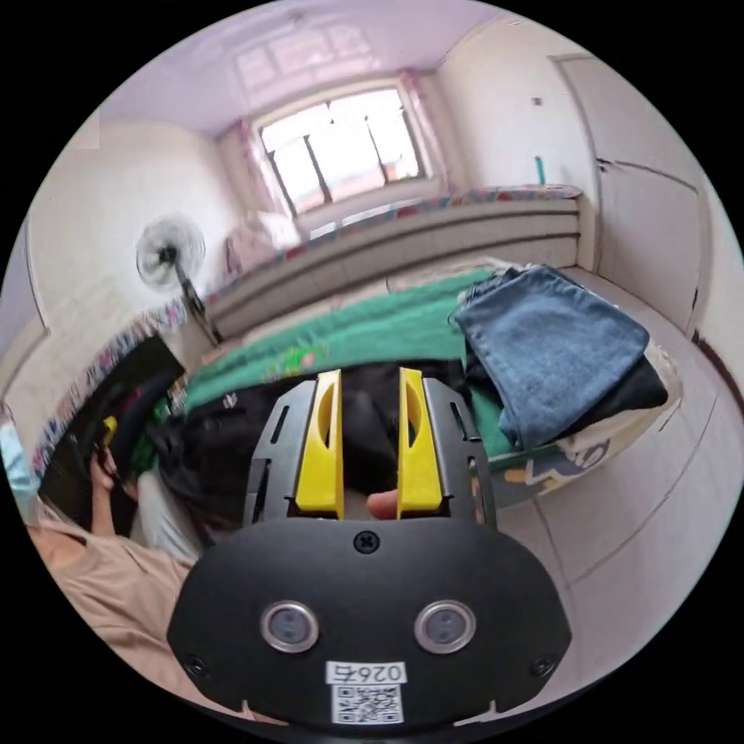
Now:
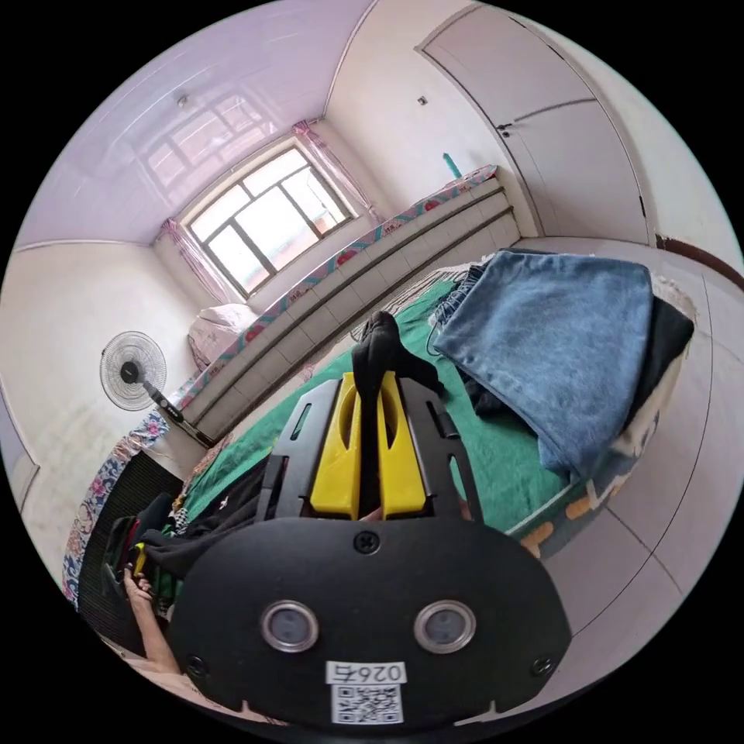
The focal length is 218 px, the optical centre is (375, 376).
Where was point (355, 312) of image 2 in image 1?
[396, 266]
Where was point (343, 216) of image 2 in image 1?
[417, 171]
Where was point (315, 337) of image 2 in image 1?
[350, 274]
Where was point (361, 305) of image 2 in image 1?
[404, 262]
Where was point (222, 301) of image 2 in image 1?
[270, 212]
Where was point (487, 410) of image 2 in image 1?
[475, 378]
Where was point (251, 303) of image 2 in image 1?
[298, 223]
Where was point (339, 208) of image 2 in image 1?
[416, 162]
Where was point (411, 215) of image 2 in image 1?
[482, 197]
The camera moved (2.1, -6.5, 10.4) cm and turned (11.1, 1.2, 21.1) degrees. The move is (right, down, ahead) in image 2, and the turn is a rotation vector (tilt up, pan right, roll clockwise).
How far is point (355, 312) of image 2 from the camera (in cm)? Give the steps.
Match in image 1: (396, 266)
Lens distortion: too large to triangulate
Depth ≈ 201.1 cm
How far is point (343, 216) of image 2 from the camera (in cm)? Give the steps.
Match in image 1: (417, 171)
Lens distortion: too large to triangulate
Depth ≈ 383.5 cm
